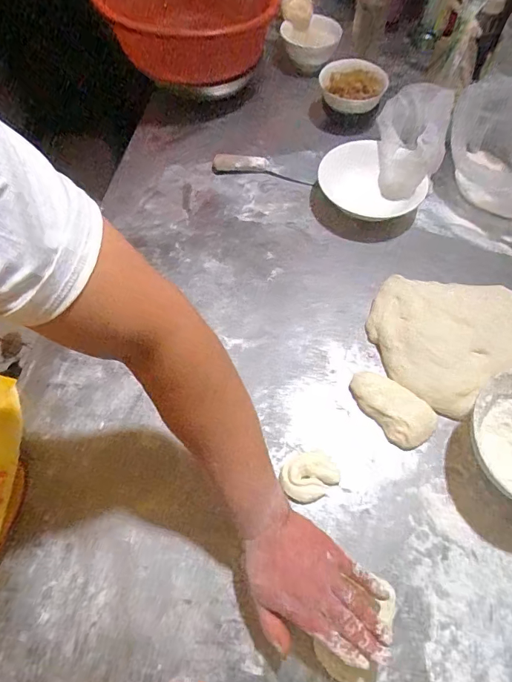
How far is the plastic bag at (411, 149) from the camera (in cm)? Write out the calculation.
Edges: (420, 83), (398, 201)
Real size ≈ 20.7 cm
Apparent size = √((420 - 398)² + (201 - 83)²) = 120 px
Focal length ≈ 420 px
Distance = focal length · real size / apparent size = 420 · 20.7 / 120 = 72.5 cm
